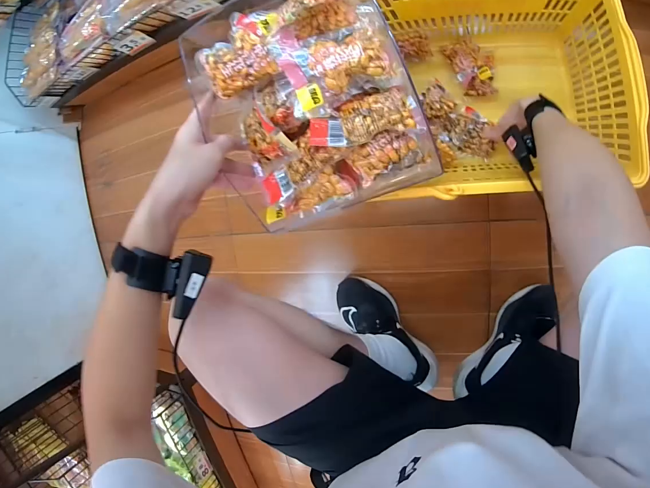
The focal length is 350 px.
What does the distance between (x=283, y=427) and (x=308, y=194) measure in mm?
318

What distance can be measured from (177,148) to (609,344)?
39.9cm

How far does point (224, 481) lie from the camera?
1.086 meters

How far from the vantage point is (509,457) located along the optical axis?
0.191 meters

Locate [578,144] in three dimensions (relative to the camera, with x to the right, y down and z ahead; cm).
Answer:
(23.8, -9.6, 26.1)

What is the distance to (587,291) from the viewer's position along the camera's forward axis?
0.658 feet

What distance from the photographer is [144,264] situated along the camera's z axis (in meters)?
0.296

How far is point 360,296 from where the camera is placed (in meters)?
0.738

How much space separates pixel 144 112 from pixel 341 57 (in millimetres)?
913

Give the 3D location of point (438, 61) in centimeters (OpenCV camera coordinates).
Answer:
(21.7, -35.8, 59.8)

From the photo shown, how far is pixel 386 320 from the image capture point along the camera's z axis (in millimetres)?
701

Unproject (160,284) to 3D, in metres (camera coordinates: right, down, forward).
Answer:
(-0.158, 0.039, 0.310)

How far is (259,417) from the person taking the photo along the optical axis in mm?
415

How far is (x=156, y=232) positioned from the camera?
300 millimetres

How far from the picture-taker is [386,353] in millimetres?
623

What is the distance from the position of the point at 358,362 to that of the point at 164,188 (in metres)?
0.342

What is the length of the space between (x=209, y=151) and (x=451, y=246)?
0.531 meters
